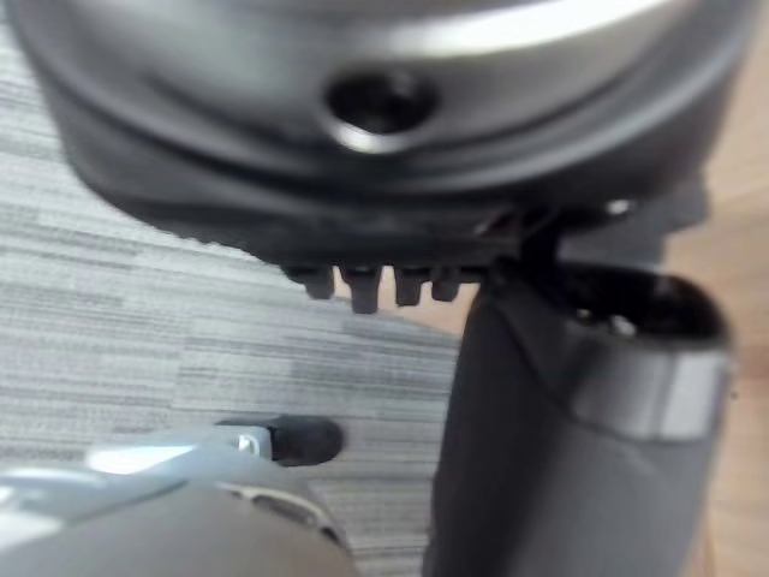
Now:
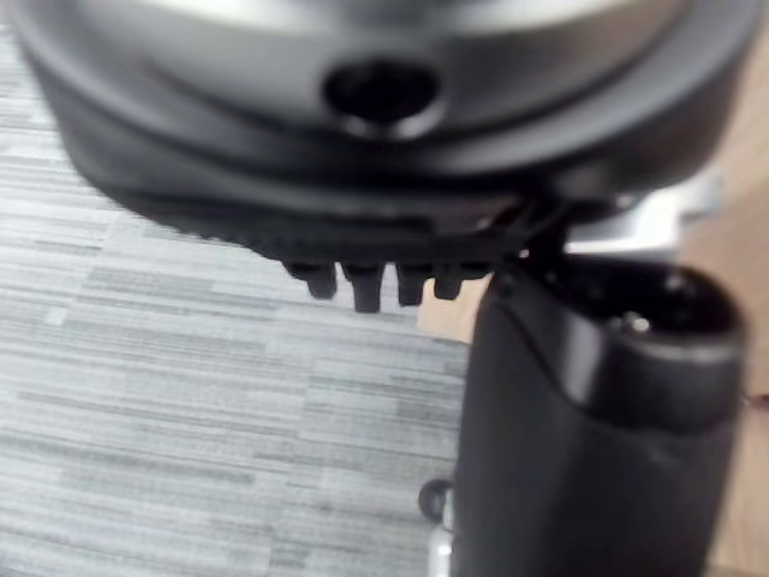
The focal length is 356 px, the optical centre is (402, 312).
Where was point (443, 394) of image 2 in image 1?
[341, 354]
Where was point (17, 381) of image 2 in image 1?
out of view
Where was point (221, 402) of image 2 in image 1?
[63, 369]
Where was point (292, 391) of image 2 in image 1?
[162, 354]
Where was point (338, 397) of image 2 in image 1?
[222, 360]
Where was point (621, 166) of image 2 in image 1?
on the gripper
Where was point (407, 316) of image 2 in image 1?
hidden
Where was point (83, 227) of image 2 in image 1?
out of view
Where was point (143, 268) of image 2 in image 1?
out of view
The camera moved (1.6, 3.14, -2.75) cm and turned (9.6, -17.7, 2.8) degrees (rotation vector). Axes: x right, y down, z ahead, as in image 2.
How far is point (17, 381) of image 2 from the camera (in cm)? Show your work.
In image 1: out of view, so can't triangulate
Depth by eye ≈ 58.4 cm
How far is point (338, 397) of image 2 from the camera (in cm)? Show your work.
In image 1: (222, 360)
Lens distortion: small
Without the rotation = (222, 360) rotated by (-9.6, 17.7, -2.8) degrees = (345, 421)
Disparity in y = 421 − 397 = 24 px
Pixels from centre = 421 − 312 = 109 px
Depth = (focal length × move down − pixels from centre × move ahead) / disparity = (356 × 3.14 − 109 × (-2.75)) / 24 = (1117.84 − (-299.75)) / 24 = 1417.59 / 24 = 59.1 cm
